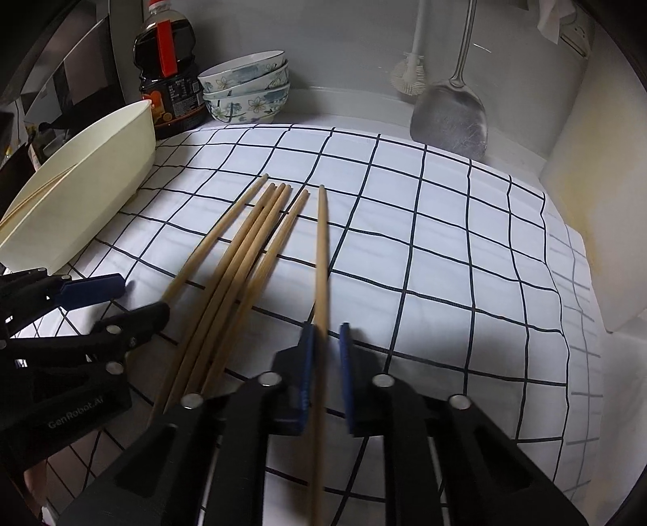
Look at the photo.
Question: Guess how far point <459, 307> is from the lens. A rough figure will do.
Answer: Approximately 0.14 m.

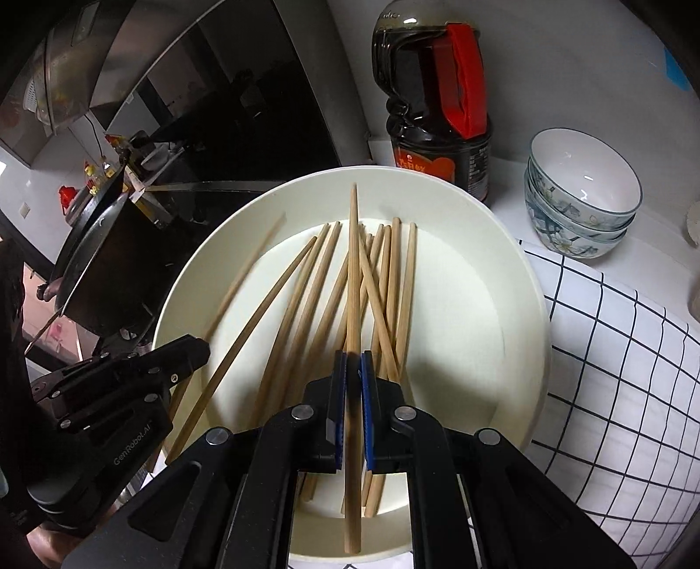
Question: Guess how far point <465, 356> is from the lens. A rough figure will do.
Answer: Approximately 0.17 m.

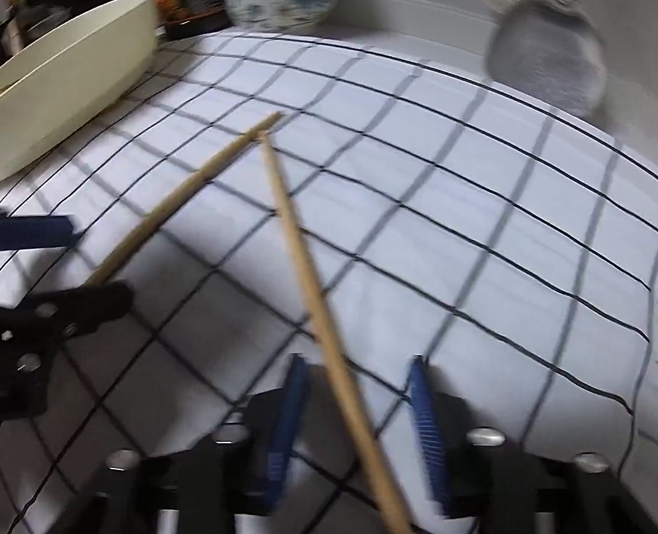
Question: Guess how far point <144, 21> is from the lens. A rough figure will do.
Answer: Approximately 0.24 m.

